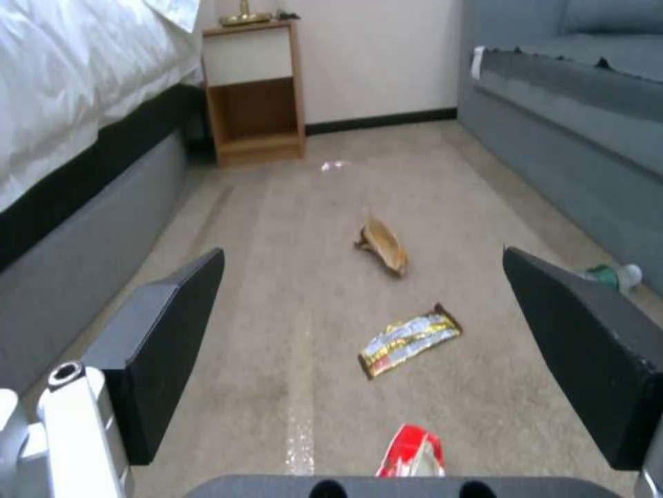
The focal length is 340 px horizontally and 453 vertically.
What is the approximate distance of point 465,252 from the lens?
876mm

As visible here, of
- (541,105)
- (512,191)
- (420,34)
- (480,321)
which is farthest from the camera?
(420,34)

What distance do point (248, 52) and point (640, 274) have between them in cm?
138.3

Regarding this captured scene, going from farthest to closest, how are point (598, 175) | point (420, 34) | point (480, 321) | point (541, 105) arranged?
point (420, 34), point (541, 105), point (598, 175), point (480, 321)

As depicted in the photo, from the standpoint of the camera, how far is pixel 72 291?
73.9cm

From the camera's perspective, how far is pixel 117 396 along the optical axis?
0.082 meters

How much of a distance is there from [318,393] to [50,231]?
0.607 metres

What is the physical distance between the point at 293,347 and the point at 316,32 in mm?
1403

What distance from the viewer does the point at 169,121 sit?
1.281m

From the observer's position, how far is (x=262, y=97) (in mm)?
1740

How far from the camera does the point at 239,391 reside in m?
0.610

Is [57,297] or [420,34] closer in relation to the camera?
[57,297]

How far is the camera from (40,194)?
0.664 metres

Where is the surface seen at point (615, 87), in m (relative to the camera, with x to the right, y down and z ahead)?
(0.622, -0.272, 0.742)

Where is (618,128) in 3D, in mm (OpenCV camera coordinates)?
(622, -201, 732)

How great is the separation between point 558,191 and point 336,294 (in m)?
0.700

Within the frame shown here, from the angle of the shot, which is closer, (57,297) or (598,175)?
(57,297)

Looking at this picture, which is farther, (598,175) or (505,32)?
(505,32)

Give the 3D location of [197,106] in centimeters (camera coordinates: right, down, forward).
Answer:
(-64.9, -52.3, 161.4)

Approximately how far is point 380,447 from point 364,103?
5.079 ft

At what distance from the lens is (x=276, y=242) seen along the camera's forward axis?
39.83 inches

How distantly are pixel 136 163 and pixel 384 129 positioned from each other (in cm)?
122.0

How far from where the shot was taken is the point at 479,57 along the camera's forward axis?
4.558ft
